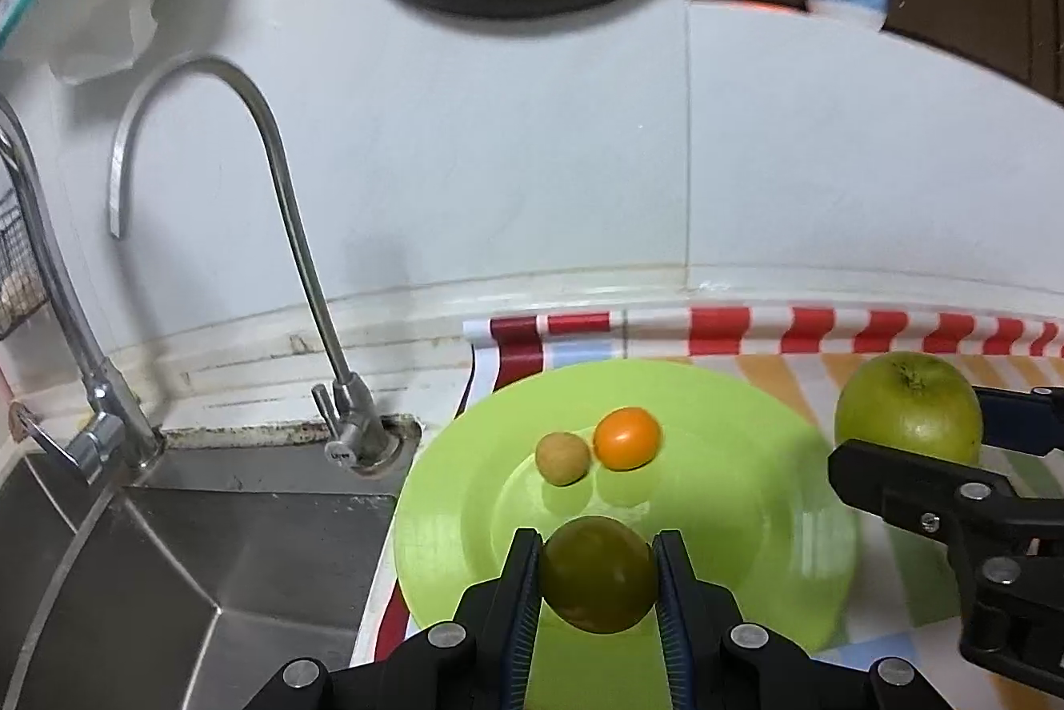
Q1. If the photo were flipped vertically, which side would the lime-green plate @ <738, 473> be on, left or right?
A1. right

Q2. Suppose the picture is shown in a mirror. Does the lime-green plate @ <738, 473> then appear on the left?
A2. yes

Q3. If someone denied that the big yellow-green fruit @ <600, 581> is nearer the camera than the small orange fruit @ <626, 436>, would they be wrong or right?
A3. wrong

